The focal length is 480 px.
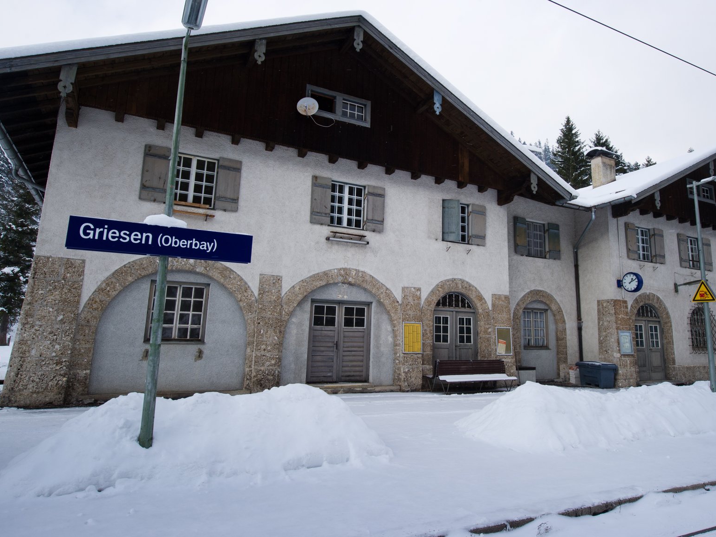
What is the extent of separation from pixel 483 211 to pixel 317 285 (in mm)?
5505

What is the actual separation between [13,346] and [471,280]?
1015 cm

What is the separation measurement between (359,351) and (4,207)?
85.7 feet

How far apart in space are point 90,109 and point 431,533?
10354 mm

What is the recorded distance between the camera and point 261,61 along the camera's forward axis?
10.6 metres

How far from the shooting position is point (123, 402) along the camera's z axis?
519cm

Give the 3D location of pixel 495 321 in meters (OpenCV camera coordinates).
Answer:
(3.93, 1.49, 13.19)

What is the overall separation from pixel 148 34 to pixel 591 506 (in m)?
10.2

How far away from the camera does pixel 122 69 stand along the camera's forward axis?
9.77 m

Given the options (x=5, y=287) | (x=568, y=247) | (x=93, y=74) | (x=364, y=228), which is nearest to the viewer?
(x=93, y=74)

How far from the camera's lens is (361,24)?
37.1 ft

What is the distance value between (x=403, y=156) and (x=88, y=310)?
7878mm

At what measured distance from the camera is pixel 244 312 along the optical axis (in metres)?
10.6

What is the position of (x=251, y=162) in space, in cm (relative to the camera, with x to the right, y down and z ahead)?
(-243, -245, 1131)

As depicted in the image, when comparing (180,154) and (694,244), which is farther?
(694,244)

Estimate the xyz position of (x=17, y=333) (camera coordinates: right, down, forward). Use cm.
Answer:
(-606, 117, 915)

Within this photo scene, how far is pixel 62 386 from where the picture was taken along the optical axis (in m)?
9.17

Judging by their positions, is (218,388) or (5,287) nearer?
(218,388)

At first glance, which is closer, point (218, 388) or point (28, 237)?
point (218, 388)

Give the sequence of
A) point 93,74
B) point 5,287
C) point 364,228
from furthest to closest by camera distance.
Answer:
point 5,287, point 364,228, point 93,74

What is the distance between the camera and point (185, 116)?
33.8 feet

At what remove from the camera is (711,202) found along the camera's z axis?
1745cm

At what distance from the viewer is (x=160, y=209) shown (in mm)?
10510
